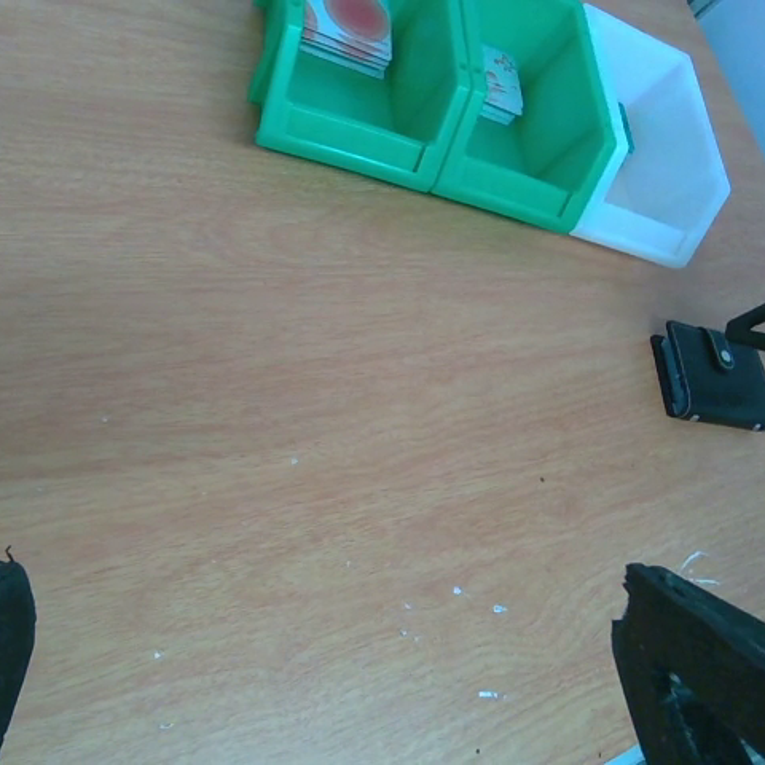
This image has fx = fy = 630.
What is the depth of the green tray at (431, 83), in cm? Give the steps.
True span ≈ 13.7 cm
Opposite edges: (249, 95), (469, 95)
Span in pixels = 469 - 249 = 220 px
Depth = focal length * true span / span in pixels = 630 * 13.7 / 220 = 39.2 cm
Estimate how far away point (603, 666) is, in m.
0.371
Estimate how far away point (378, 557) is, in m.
0.336
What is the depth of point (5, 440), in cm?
28.1
